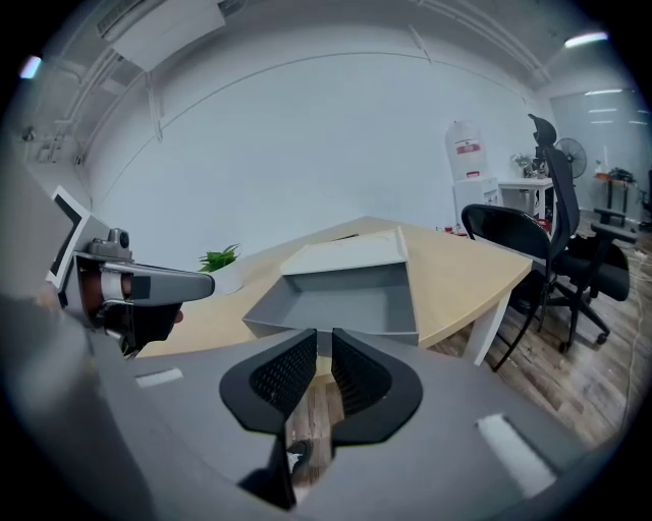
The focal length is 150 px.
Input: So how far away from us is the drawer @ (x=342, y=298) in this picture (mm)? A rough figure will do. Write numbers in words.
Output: Two hundred sixty-seven millimetres.
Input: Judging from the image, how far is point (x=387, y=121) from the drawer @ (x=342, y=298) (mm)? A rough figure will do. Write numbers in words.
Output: One thousand two hundred ninety-five millimetres.
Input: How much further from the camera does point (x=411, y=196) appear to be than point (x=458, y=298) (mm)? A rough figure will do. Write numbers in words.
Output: Eight hundred seventy-four millimetres.
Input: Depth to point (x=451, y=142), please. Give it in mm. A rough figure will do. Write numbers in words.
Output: Eight hundred sixty-four millimetres.
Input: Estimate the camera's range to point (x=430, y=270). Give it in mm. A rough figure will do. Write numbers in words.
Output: Two hundred sixty-seven millimetres.
